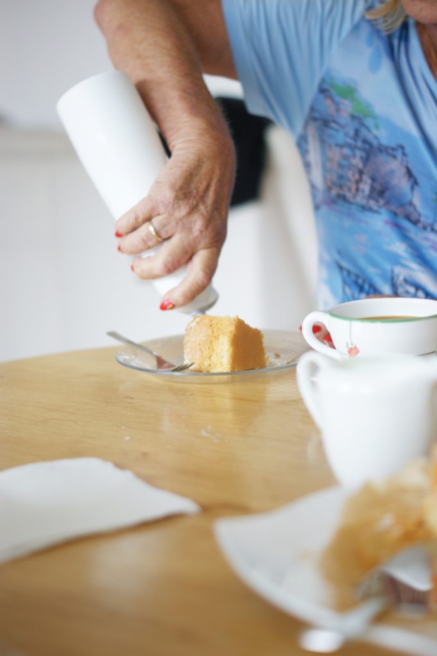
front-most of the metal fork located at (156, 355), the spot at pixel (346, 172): The metal fork located at (156, 355).
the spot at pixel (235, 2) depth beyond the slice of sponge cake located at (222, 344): 38.9 cm.
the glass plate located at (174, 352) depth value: 103.2 cm.
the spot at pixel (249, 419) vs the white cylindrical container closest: The spot at pixel (249, 419).
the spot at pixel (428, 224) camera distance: 127.0 cm.
